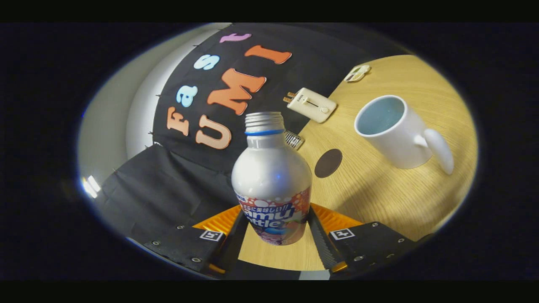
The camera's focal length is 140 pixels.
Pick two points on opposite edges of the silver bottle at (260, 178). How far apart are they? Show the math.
Real size ≈ 6.0 cm
Opposite edges: (231, 178), (311, 178)
Size in pixels = 311 − 231 = 80 px
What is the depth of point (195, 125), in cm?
87.2
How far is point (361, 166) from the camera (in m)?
0.19
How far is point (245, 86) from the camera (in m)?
0.67
